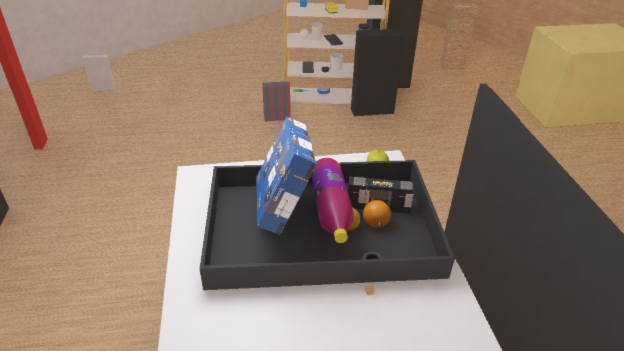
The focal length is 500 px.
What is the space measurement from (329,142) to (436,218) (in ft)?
5.539

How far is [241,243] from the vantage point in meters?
1.326

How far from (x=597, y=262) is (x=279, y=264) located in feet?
2.320

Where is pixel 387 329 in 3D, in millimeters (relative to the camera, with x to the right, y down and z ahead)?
(169, 344, 1123)

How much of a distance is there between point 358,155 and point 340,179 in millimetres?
330

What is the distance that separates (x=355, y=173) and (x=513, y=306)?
0.608m

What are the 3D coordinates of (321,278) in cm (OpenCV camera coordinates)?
(2.4, 24.8, 120.7)

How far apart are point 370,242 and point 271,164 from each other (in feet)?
1.096

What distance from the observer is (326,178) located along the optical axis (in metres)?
1.337

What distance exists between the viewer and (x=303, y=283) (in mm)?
1213

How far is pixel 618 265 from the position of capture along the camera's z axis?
1043mm

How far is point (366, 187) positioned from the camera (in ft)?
4.559

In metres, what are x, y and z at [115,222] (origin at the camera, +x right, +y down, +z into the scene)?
(-0.929, 0.222, 2.386)

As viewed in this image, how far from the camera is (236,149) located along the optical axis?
2.882 meters

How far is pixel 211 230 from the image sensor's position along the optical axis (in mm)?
1315

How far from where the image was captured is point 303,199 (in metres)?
1.471

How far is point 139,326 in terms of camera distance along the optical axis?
6.322ft

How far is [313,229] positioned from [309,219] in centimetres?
4.2
